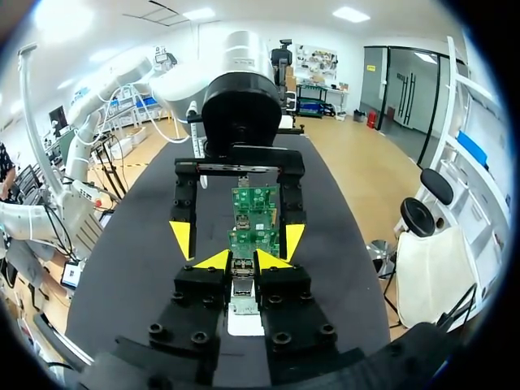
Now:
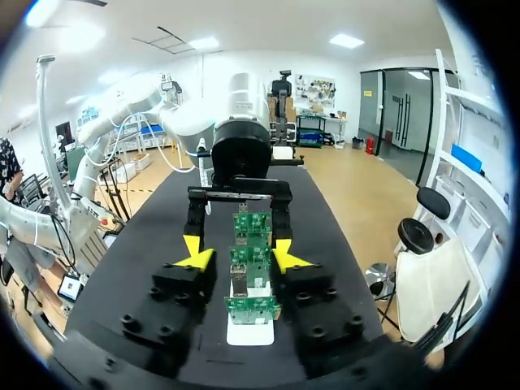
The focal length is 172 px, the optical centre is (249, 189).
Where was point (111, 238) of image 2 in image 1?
[107, 218]
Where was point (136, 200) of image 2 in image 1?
[133, 175]
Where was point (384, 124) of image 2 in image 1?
[387, 100]
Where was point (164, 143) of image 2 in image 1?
[160, 115]
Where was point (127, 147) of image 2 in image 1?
[123, 122]
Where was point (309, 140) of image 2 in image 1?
[310, 109]
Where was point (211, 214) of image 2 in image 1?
[208, 188]
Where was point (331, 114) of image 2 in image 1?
[333, 86]
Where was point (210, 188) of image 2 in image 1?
[203, 160]
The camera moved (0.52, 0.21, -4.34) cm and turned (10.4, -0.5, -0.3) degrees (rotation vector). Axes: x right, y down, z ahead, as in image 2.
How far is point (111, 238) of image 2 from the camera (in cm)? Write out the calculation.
In image 1: (107, 218)
Lens distortion: too large to triangulate
Depth by eye: about 89.7 cm
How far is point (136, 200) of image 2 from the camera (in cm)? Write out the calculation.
In image 1: (133, 175)
Lens distortion: too large to triangulate
Depth by eye: about 201.9 cm
